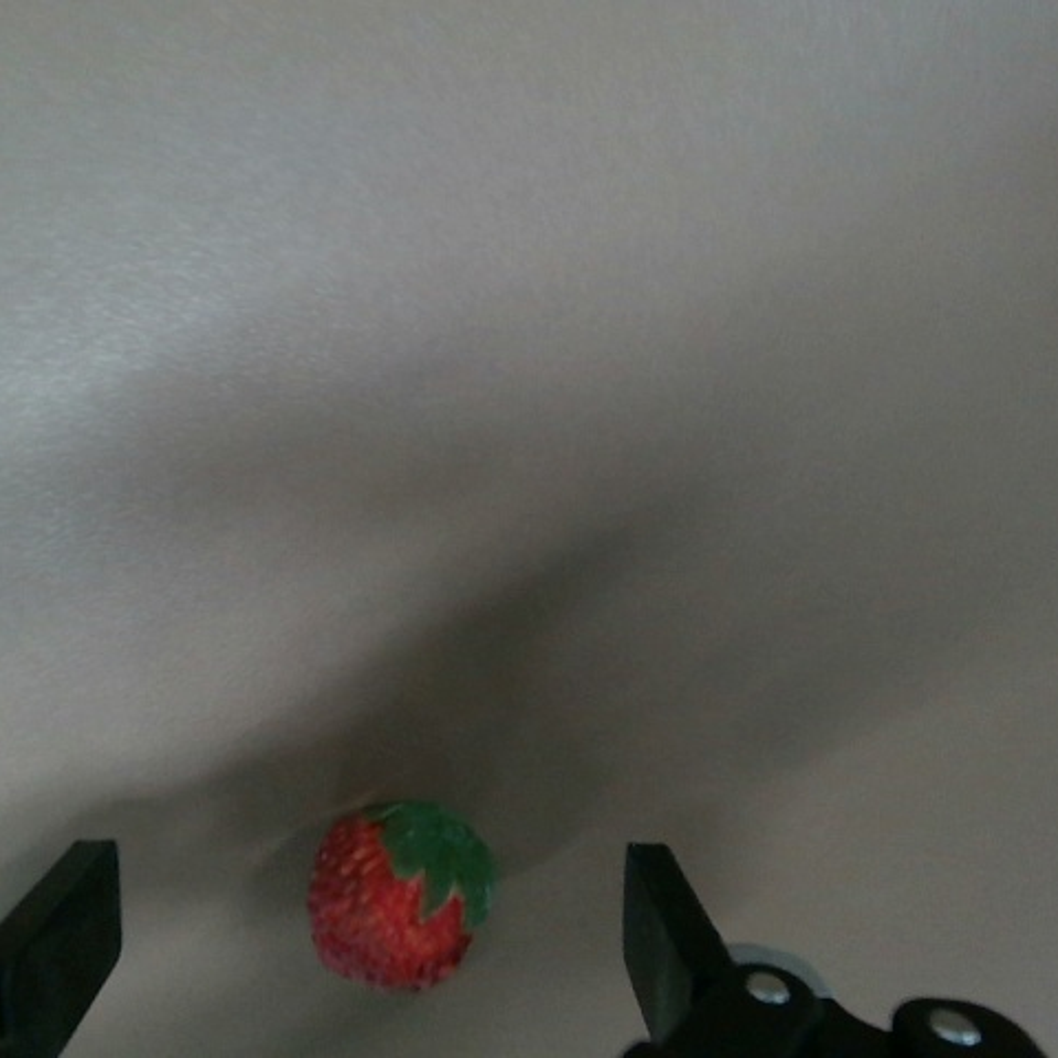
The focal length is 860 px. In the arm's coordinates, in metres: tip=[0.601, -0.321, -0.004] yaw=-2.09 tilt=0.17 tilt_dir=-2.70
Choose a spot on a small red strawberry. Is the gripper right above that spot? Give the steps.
Small red strawberry: pixel (404, 876)
Spot straight below the gripper: (374, 861)
Gap right in the picture ≈ 0.005 m
Gap up in the picture ≈ 0.006 m
Picture right, in the arm's axes = (cos(yaw), sin(yaw)) = (cos(-2.09), sin(-2.09)) = (-0.496, -0.868)
Picture up, in the arm's axes = (-sin(yaw), cos(yaw)) = (0.868, -0.496)
Move = gap right × picture right + gap up × picture up = 0.005 × (-0.496, -0.868) + 0.006 × (0.868, -0.496) = (0.003, -0.007) m
New position = tip + move = (0.601, -0.321) + (0.003, -0.007) = (0.604, -0.328) m
Distance to move = √(0.003² + (-0.007)²) = 0.008 m
Lined up (within 0.02 m)? 0.008 < 0.02, so yes
